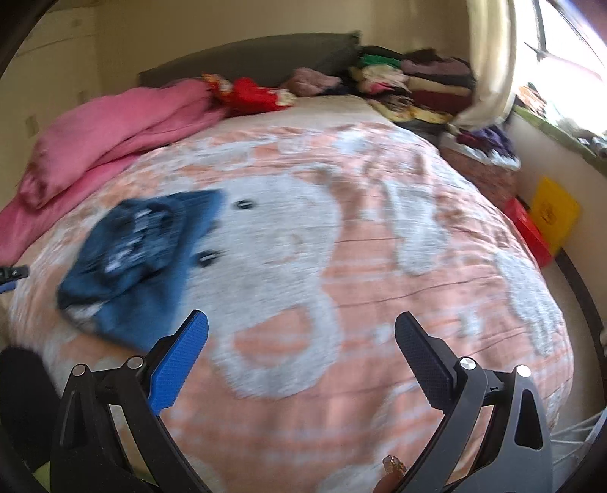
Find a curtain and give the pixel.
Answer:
[489,61]

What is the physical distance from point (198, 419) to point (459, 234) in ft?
1.08

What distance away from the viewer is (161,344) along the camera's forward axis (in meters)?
0.07

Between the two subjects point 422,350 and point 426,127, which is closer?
point 422,350

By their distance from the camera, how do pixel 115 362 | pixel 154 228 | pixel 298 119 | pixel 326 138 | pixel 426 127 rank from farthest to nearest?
pixel 426 127
pixel 298 119
pixel 326 138
pixel 154 228
pixel 115 362

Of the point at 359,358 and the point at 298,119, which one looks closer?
the point at 359,358

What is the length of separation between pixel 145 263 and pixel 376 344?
22.4 cm

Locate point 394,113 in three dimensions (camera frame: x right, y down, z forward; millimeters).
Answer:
(602, -875, 1232)

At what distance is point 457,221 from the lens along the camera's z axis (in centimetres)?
25.6

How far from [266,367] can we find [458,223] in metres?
0.28

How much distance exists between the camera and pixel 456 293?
0.18 m

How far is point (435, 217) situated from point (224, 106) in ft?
3.58

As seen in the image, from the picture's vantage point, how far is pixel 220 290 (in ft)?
0.67

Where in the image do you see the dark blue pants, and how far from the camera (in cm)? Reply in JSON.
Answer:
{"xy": [137, 258], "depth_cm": 18.8}

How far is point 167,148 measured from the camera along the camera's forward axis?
625 millimetres

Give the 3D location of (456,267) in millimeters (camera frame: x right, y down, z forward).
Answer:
(164, 19, 207)

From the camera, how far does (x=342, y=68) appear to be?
1.47 metres

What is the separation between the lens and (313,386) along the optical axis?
0.468ft

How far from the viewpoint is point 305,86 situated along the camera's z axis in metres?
1.32
